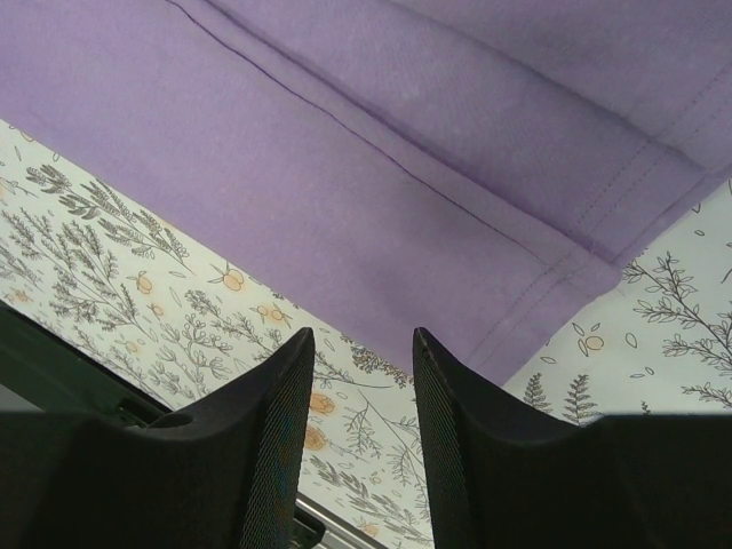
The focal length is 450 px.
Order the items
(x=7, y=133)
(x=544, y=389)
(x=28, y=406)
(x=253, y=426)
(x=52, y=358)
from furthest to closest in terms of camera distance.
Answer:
(x=28, y=406), (x=52, y=358), (x=7, y=133), (x=544, y=389), (x=253, y=426)

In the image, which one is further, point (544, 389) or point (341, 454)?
point (341, 454)

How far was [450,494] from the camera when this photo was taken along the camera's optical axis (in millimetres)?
81

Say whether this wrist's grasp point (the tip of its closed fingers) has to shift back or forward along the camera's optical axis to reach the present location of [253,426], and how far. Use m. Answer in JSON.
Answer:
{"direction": "back", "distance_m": 0.076}

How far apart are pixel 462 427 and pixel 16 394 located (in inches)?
19.82

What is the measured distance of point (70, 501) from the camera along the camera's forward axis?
34 mm

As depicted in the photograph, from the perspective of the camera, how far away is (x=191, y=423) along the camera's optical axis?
7.2cm

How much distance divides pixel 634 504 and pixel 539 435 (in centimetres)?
3.5

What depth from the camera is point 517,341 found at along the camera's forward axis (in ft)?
0.671

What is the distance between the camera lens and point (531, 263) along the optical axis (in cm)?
18.2

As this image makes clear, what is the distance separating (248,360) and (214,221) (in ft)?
0.312

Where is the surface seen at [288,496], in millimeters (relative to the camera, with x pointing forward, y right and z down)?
(101, -18, 49)

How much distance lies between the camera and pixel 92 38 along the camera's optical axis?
0.634 ft

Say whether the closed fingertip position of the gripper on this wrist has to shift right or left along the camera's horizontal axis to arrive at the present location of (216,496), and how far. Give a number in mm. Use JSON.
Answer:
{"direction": "left", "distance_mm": 17}

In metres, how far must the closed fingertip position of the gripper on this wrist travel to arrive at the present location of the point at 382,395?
0.116

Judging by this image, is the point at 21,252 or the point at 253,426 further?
the point at 21,252

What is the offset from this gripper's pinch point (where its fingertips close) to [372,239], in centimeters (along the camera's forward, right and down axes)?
(5.2, 0.4, -3.7)

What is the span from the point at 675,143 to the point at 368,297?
136 millimetres

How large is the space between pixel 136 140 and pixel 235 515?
0.204 metres

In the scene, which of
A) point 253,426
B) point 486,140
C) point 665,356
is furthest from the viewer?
point 665,356

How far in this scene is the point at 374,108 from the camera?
0.170 m

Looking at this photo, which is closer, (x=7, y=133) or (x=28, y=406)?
(x=7, y=133)

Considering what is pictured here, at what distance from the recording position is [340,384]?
26.2 cm

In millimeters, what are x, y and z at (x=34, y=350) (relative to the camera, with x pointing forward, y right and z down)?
(365, -273, 58)

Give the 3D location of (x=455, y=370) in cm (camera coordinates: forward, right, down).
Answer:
(10.4, 2.1, 2.1)

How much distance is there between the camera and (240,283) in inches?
9.60

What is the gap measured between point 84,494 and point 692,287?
19.6 centimetres
